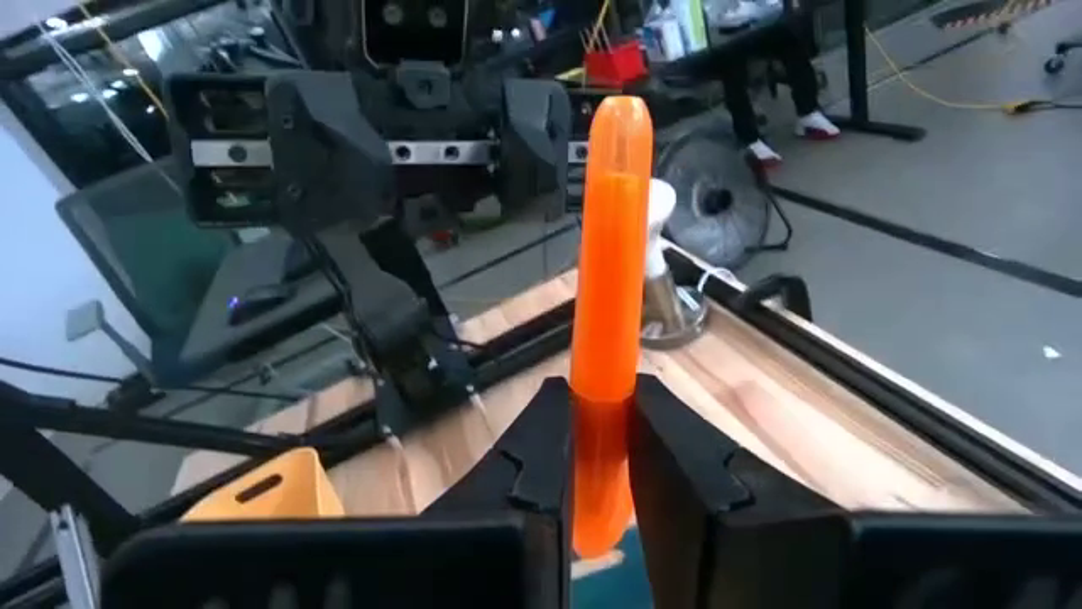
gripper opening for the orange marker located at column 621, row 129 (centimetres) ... 1
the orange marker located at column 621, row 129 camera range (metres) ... 0.09
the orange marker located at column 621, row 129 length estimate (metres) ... 0.08
